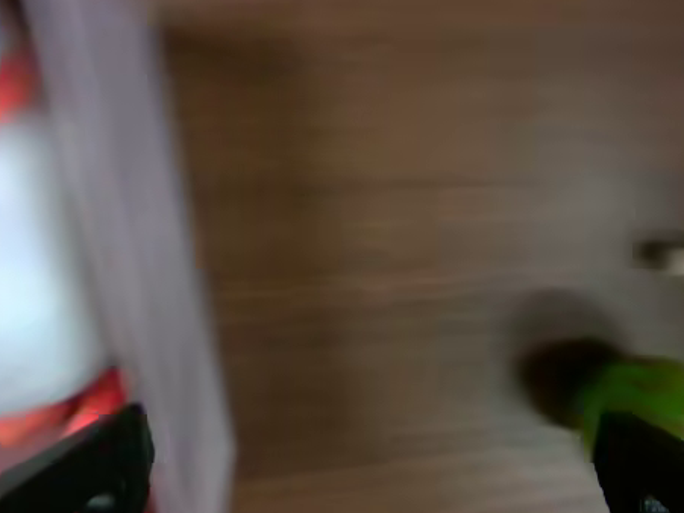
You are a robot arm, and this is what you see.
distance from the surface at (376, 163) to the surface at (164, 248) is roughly 9.4 cm
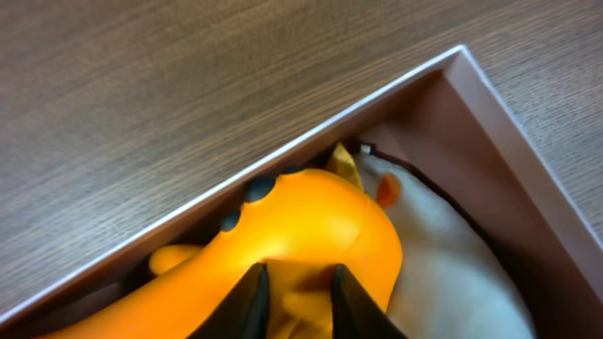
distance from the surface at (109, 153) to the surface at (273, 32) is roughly 12.8 cm
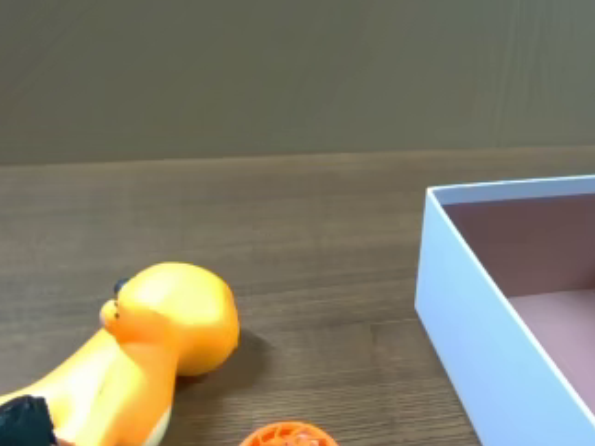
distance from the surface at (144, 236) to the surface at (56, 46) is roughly 21.4 cm
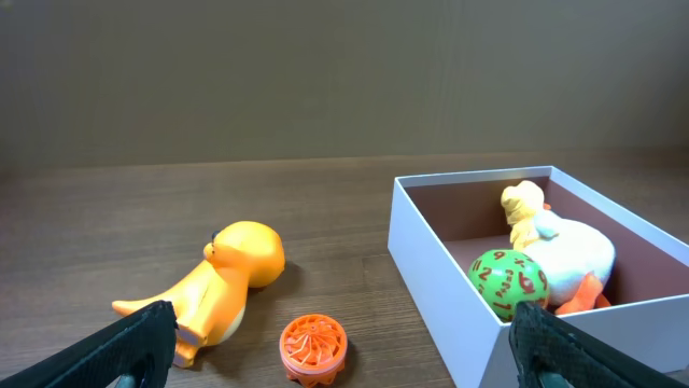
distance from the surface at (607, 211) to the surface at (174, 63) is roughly 58.6 cm
